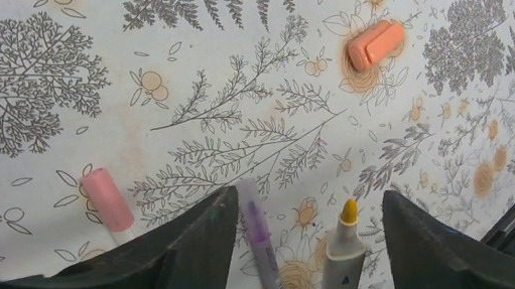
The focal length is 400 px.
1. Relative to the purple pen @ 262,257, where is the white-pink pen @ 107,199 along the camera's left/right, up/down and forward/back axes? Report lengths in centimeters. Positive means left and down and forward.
6.6, -4.5, -6.4
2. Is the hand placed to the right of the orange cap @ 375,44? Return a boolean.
false
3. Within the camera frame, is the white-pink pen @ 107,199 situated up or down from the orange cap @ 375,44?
down
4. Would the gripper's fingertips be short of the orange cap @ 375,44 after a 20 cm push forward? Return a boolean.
false
